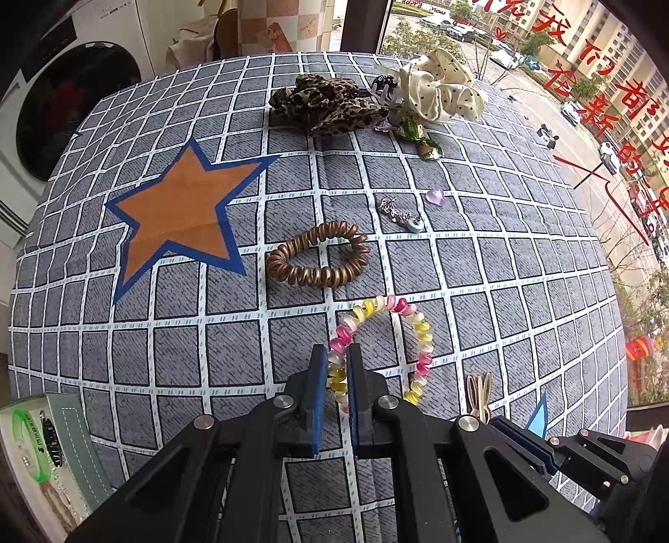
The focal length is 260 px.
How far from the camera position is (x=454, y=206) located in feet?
0.633

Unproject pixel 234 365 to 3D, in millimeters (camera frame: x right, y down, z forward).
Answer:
(-59, 46, 135)

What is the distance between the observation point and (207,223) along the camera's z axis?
161 mm

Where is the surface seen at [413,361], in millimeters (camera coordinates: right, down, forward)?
(46, 46, 148)

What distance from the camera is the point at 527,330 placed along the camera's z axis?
0.163 metres

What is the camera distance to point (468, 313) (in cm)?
16.2

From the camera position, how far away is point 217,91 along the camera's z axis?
0.221m

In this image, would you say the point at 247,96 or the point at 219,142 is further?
the point at 247,96

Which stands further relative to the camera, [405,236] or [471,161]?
[471,161]

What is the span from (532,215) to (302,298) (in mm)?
245

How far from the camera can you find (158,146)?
7.20 inches

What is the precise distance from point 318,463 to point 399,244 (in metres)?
0.149

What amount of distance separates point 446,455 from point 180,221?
20.4 centimetres

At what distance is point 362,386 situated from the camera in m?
0.089

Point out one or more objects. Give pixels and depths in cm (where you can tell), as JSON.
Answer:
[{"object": "cream dotted scrunchie", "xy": [439, 88], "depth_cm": 16.8}, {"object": "green band", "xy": [33, 433]}, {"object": "leopard scrunchie", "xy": [326, 105], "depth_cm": 17.3}, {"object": "bronze spiral hair tie", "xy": [318, 259]}, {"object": "grey checked tablecloth", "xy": [502, 293], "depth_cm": 17.2}, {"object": "pale green box", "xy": [71, 439]}]

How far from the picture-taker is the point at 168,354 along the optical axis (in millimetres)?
131

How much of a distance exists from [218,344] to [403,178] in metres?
0.182
